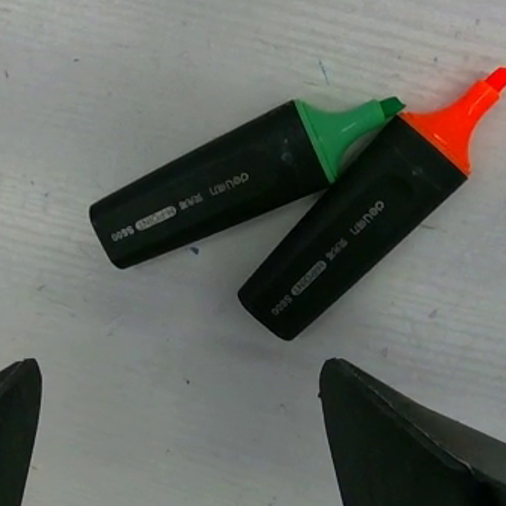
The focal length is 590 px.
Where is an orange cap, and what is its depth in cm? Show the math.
Location: (446, 128)
Edges: (434, 144), (502, 68)
Span in the image = √((502 - 434)² + (144 - 68)²) = 102 px
Real span ≈ 2.7 cm
Depth = focal length × real span / span in the image = 590 × 2.7 / 102 = 15.6 cm
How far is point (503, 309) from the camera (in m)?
0.186
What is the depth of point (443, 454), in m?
0.085
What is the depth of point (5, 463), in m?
0.120
